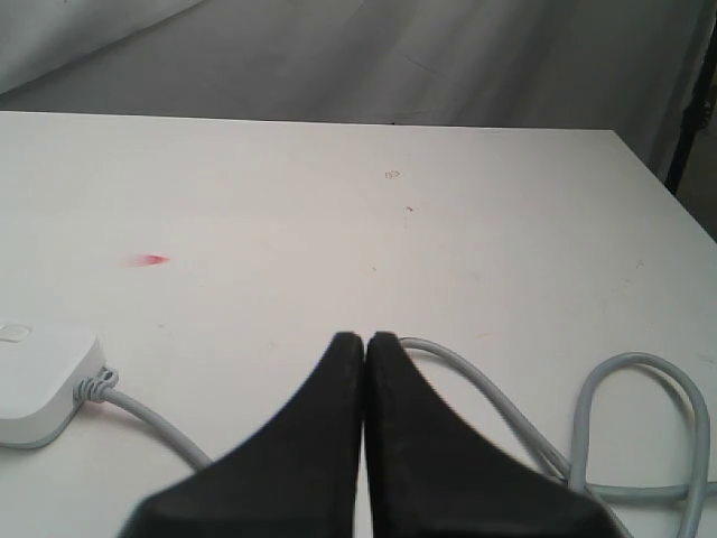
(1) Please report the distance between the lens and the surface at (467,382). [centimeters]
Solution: The surface at (467,382) sits about 34.1 cm away.
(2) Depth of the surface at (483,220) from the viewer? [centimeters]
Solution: Close to 50.5 cm.
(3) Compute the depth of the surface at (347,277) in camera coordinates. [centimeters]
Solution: I'd estimate 42.6 cm.
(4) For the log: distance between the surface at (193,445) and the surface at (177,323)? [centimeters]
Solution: Close to 10.3 cm.
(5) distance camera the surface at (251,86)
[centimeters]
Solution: It's roughly 92.5 cm from the lens.
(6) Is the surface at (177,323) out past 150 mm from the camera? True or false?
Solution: True.
